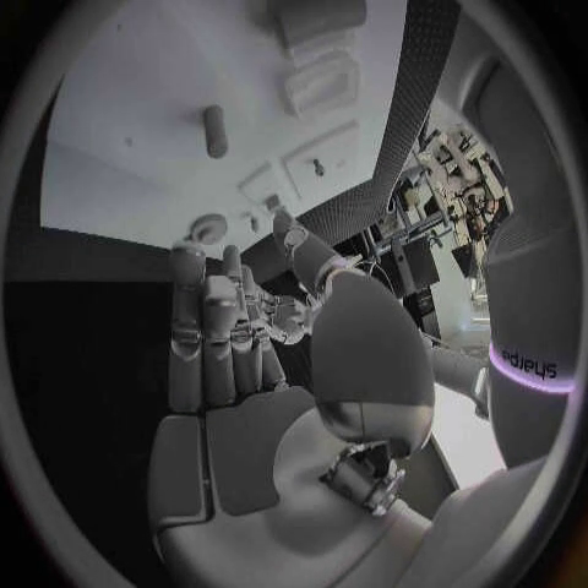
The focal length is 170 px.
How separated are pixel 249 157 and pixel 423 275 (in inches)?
51.71

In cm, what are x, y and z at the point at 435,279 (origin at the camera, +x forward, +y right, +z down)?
(93.5, 108.4, -7.7)

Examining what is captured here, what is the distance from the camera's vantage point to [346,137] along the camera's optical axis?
175 millimetres

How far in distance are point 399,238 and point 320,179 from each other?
1.099 metres

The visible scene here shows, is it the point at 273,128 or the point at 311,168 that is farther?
the point at 311,168

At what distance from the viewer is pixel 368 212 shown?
19.41 inches

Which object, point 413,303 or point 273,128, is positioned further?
point 413,303

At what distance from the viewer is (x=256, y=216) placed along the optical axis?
28.3cm

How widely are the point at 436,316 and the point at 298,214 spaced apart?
3.652m

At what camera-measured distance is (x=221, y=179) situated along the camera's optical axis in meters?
0.174

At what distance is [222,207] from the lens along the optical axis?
0.221 metres

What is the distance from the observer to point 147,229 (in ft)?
0.559

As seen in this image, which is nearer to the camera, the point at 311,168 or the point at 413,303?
the point at 311,168

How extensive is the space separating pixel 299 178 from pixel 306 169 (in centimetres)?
1.7

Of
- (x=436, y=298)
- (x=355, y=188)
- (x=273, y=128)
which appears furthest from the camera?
(x=436, y=298)

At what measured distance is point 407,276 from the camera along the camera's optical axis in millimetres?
1006

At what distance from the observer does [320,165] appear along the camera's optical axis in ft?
0.640

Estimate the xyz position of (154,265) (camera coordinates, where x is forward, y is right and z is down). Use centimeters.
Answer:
(25.5, -26.6, -4.3)

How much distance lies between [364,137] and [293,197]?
145mm

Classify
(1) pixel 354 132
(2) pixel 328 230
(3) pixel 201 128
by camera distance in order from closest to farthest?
(3) pixel 201 128 < (1) pixel 354 132 < (2) pixel 328 230

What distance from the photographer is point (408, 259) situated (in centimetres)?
102.6

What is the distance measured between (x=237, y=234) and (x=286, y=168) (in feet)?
0.506

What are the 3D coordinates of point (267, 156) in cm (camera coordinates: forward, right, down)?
(17.4, -2.7, -13.4)
